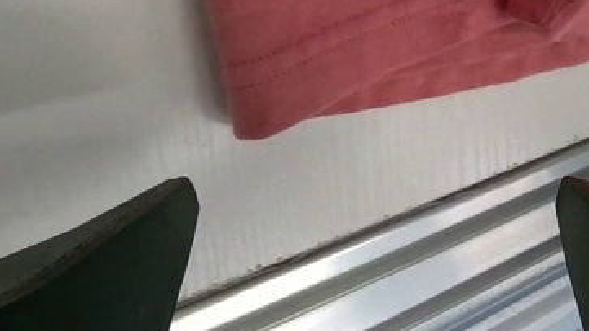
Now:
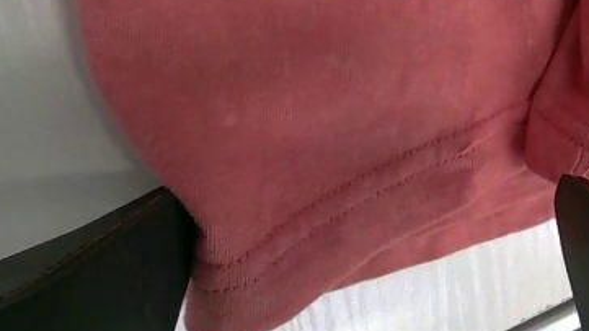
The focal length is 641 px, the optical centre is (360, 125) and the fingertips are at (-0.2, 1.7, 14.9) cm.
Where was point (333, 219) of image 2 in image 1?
[357, 37]
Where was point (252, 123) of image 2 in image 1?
out of view
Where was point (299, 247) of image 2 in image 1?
[327, 53]
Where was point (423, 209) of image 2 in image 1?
[427, 41]
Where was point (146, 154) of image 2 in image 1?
out of view
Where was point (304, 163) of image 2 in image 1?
out of view
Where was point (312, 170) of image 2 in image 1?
out of view
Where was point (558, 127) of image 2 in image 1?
out of view
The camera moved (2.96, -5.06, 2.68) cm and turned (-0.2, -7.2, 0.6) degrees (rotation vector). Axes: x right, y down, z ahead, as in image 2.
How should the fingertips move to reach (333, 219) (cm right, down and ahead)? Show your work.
Same point in image 1: (357, 37)
Lens distortion: small
Corrected for the turn = (357, 37) rotated by (0.2, 7.2, -0.6) degrees = (437, 34)
Shift in y = 34 - 219 = -185 px
Pixels from centre = 34 - 125 = -91 px
Depth = (focal length * move down - pixels from centre * move ahead) / shift = (641 * (-5.06) - (-91) * 2.68) / (-185) = (-3243.46 - (-243.88)) / (-185) = -2999.58 / (-185) = 16.2 cm
Right of the camera = (x - centre x) * depth / focal length = (333 - 360) * 16.2 / 641 = -0.7 cm
Down from the camera = (y - centre y) * depth / focal length = (219 - 125) * 16.2 / 641 = 2.4 cm
Offset = (right, down, depth) - fingertips = (-0.7, 2.4, 16.2) - (-0.2, 1.7, 14.9) = (-0.5, 0.7, 1.3) cm
Between the fingers? maybe
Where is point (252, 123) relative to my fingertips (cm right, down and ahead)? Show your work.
Same point in image 1: out of view, so can't triangulate
Depth by eye ~ 14.6 cm
Right of the camera = (x - centre x) * depth / focal length = (252 - 360) * 14.6 / 641 = -2.5 cm
Down from the camera = (y - centre y) * depth / focal length = (123 - 125) * 14.6 / 641 = 0.0 cm
Offset = (right, down, depth) - fingertips = (-2.5, 0.0, 14.6) - (-0.2, 1.7, 14.9) = (-2.3, -1.7, -0.3) cm
Between the fingers? maybe
